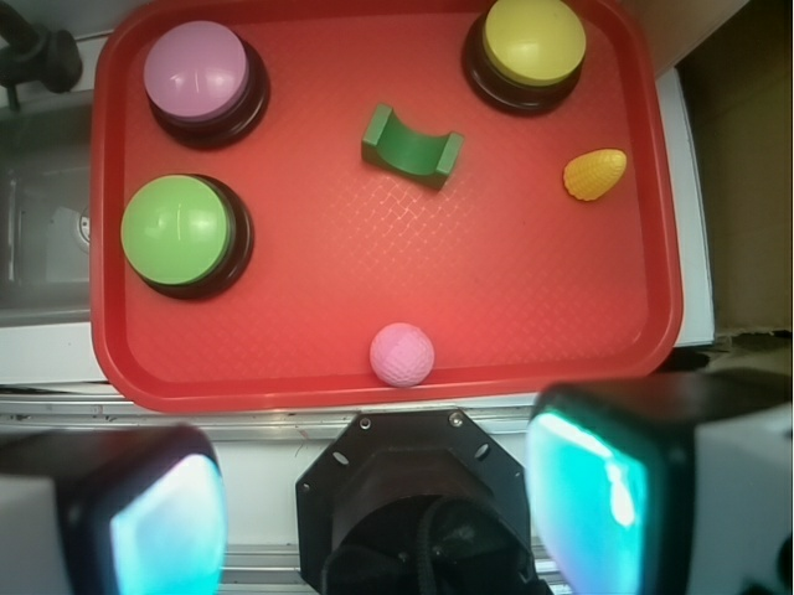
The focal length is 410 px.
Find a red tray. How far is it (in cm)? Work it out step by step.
Pixel: (372, 279)
Endpoints: (92, 206), (671, 206)
Span in pixels = 671 - 92 = 579 px
Actual span ~ 41.8 cm
Distance from the camera = focal length * actual span / span in pixels = 410 * 41.8 / 579 = 29.6 cm
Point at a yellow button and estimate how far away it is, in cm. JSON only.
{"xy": [534, 44], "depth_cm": 26.8}
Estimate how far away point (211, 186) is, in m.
0.265
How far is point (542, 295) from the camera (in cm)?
29.4
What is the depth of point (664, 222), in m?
0.283
